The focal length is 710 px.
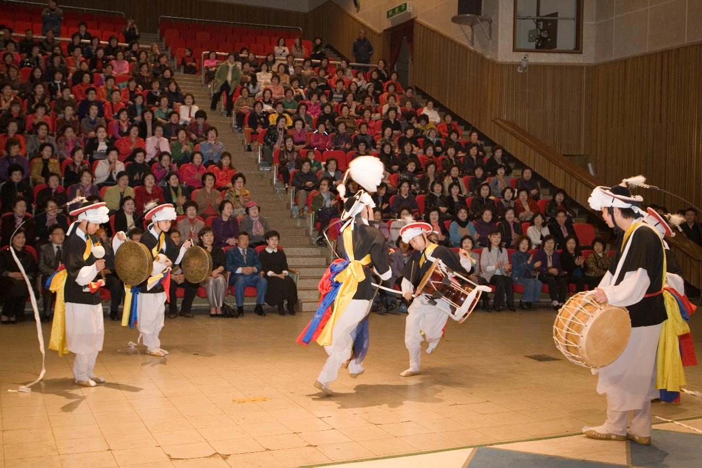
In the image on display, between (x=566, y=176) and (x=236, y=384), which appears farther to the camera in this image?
(x=566, y=176)

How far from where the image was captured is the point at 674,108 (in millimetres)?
13984

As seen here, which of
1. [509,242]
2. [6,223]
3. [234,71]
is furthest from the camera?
[234,71]

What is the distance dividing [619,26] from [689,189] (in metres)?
4.03

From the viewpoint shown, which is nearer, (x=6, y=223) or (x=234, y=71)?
(x=6, y=223)

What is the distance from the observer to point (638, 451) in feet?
15.8

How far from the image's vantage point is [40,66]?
14234mm

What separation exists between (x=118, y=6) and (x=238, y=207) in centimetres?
1277

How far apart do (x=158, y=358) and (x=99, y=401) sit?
67.2 inches

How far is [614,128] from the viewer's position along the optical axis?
15.4 meters

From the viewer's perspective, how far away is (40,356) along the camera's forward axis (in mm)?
7508

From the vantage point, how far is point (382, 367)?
7359mm

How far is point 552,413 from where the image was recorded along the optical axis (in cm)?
577

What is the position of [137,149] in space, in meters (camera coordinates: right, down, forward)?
(-3.58, -1.42, 11.91)

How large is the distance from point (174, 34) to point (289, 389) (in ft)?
51.1

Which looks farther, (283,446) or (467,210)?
(467,210)

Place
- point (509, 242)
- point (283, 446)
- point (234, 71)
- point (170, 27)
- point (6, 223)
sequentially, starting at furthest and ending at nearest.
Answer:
point (170, 27) > point (234, 71) > point (509, 242) > point (6, 223) > point (283, 446)

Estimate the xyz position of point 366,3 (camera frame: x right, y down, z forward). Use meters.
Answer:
(0.47, -6.91, 21.23)

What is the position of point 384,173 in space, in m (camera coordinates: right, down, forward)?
(0.62, -1.11, 13.04)

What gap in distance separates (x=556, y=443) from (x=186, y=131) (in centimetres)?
1038

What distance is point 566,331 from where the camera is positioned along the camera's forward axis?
4.92 metres

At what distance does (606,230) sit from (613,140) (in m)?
2.38

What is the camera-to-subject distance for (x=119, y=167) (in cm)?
1179
